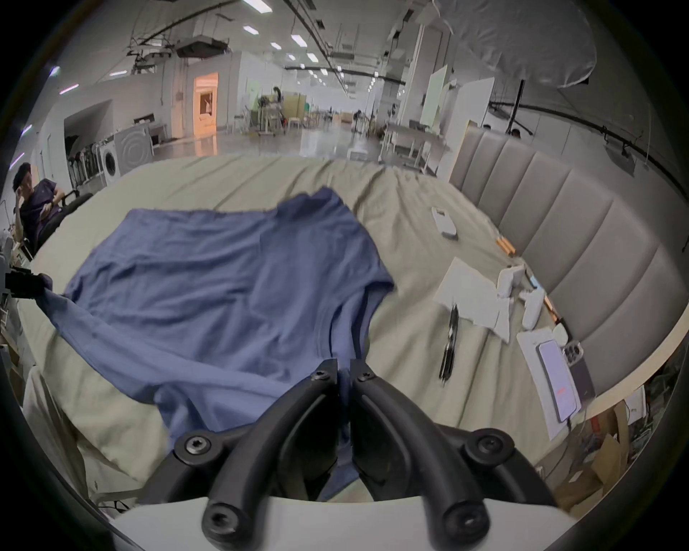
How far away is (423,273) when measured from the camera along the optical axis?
0.349 meters

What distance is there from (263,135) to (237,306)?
5748 millimetres

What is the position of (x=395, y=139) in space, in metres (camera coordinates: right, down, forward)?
(1.264, -3.431, 4.271)

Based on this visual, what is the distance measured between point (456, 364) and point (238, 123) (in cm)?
720.1

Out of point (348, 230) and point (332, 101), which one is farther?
point (332, 101)

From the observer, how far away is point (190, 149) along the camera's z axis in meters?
3.308

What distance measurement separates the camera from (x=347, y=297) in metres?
0.276

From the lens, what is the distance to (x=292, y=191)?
514 millimetres

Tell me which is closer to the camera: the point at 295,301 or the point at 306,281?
the point at 295,301

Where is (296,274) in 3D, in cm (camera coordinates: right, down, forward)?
(-7.1, -0.2, 29.4)

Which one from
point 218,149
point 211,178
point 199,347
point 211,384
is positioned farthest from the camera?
point 218,149

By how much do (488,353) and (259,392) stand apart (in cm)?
30.9

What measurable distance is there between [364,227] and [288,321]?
0.259 meters

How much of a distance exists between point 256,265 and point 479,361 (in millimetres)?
362

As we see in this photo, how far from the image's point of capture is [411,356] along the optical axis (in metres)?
0.232

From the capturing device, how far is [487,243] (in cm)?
49.6

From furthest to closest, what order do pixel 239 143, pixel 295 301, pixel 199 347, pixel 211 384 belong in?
pixel 239 143 → pixel 295 301 → pixel 199 347 → pixel 211 384

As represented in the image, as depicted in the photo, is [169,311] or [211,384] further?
[169,311]

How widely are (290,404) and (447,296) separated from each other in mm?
318

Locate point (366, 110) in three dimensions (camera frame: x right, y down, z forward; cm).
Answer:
(71.2, -533.2, 514.9)

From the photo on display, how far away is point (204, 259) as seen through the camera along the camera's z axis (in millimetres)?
287

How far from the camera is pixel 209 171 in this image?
0.602 m

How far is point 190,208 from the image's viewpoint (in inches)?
15.58
